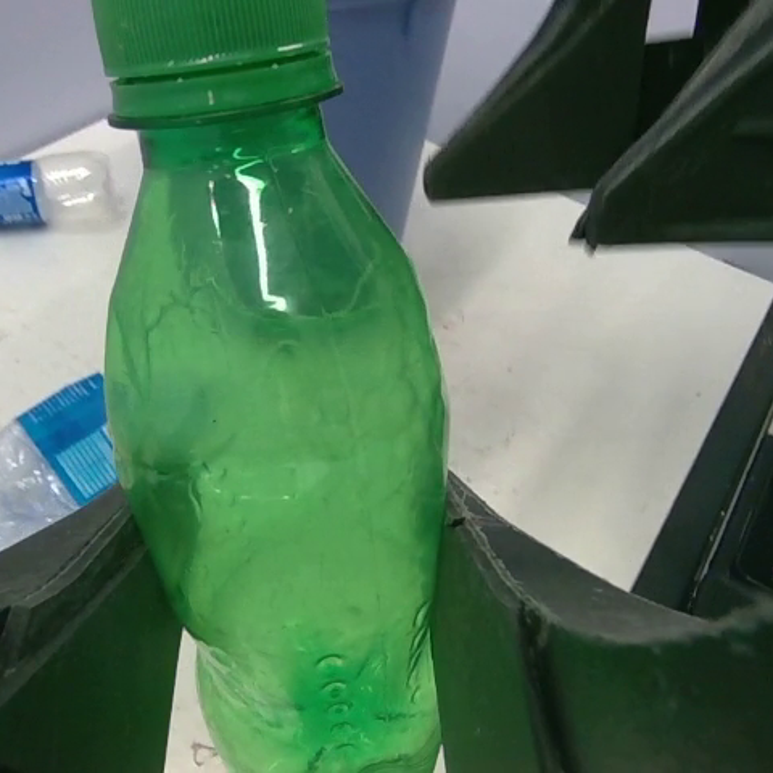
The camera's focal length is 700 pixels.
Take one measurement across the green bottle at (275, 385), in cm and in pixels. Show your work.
True size: about 5.0 cm
Opposite edges: (107, 390), (442, 381)
Size in pixels = sqrt((442 - 107)^2 + (390 - 381)^2) = 335 px
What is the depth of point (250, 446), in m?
0.096
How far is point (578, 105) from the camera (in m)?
0.231
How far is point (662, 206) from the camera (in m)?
0.148
